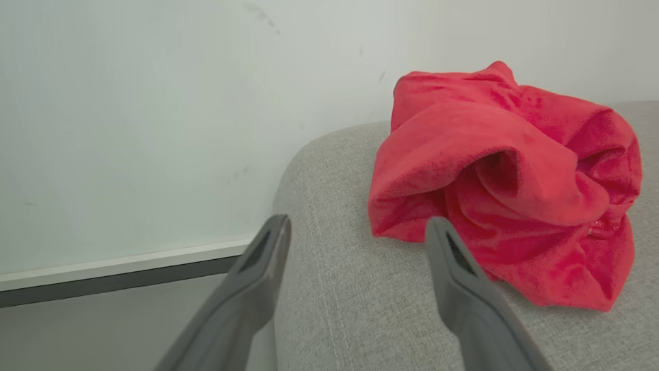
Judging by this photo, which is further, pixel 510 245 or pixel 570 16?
pixel 570 16

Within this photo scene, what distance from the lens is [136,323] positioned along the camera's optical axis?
1.867 ft

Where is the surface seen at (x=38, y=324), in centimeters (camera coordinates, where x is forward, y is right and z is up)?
(56.5, -46.9, -22.4)

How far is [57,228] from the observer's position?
1.796 ft

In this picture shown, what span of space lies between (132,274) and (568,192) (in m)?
0.670

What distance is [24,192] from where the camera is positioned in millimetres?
507

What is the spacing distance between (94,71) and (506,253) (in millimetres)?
495

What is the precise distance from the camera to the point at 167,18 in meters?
0.427

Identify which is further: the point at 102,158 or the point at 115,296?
the point at 115,296

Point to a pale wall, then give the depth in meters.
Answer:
[123, 63], 0.444 meters

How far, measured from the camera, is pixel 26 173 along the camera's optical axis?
49.2 centimetres

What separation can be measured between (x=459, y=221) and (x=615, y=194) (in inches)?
3.91

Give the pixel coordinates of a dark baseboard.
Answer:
(75, 287)

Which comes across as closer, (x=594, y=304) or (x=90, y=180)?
(x=594, y=304)

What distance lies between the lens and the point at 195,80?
0.470 m

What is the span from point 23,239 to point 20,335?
0.153 m

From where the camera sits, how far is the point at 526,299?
0.175 metres

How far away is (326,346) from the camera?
0.202m

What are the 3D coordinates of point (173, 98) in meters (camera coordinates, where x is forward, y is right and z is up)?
(0.478, -0.206, 0.114)
